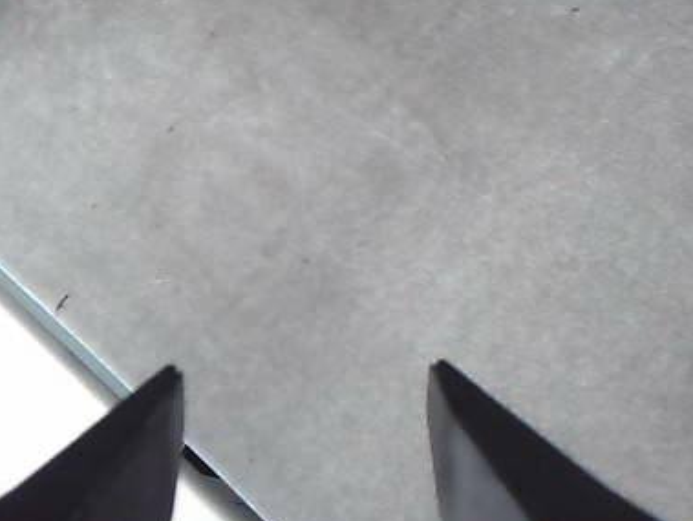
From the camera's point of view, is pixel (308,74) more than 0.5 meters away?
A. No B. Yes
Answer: A. No
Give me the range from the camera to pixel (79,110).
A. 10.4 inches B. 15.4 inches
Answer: B. 15.4 inches
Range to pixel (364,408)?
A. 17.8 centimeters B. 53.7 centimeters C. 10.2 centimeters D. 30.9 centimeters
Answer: D. 30.9 centimeters
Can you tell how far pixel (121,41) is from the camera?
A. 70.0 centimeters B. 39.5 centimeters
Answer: B. 39.5 centimeters
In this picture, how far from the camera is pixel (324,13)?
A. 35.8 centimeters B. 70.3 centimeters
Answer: A. 35.8 centimeters
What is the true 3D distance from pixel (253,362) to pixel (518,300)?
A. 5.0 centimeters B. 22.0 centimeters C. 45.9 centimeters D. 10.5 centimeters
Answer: D. 10.5 centimeters
